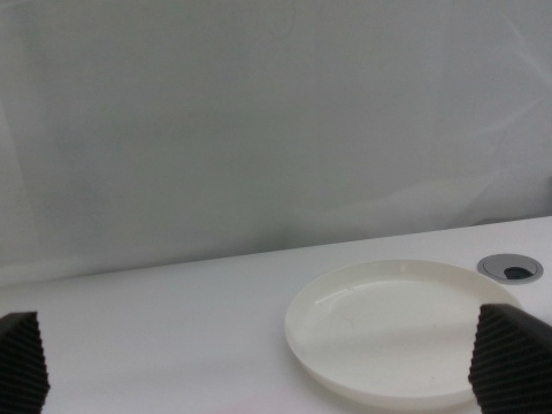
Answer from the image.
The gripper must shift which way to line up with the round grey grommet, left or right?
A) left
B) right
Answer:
B
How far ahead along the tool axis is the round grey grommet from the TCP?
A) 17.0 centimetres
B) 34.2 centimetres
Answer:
B
